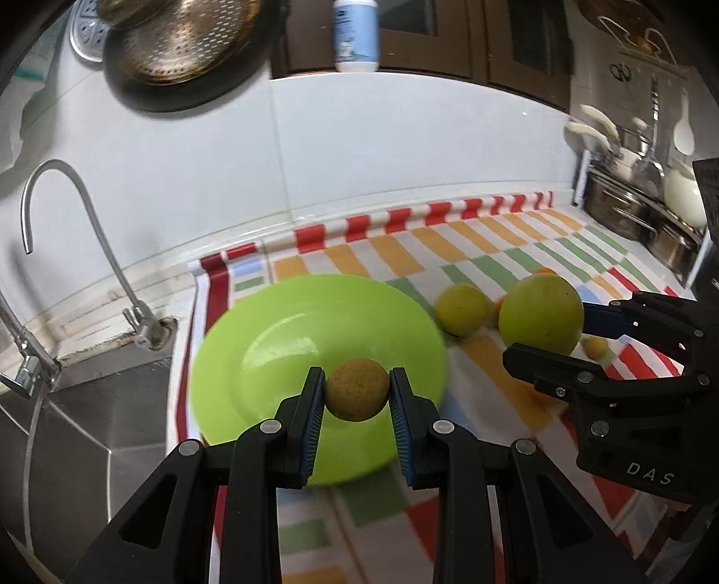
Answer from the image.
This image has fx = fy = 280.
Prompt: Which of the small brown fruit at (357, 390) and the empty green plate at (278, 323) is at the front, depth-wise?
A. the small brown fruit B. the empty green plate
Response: A

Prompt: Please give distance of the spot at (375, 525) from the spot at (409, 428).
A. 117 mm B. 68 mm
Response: A

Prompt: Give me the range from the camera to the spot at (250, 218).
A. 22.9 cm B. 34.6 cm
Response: B

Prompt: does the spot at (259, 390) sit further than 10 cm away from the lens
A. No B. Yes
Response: B

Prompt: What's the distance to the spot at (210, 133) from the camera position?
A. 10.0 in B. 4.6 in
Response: A

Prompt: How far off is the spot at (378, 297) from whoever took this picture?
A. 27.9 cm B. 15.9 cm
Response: A

